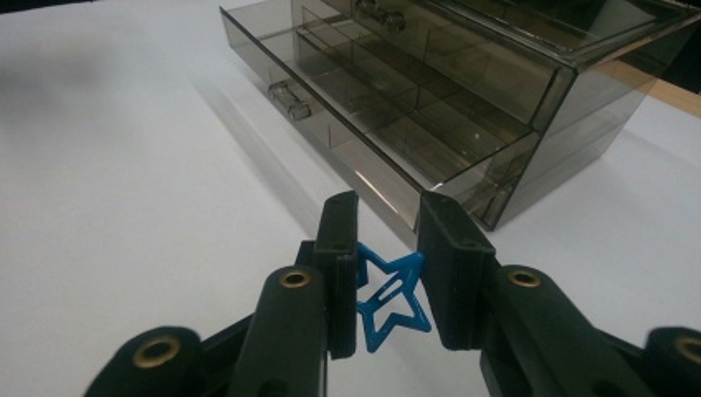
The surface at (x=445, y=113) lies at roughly 21cm from the camera.
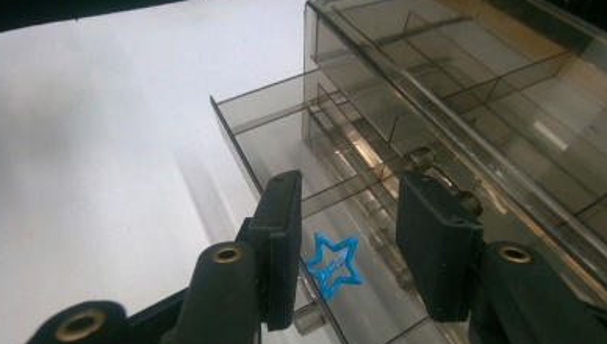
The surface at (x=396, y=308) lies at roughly 19cm from the camera.
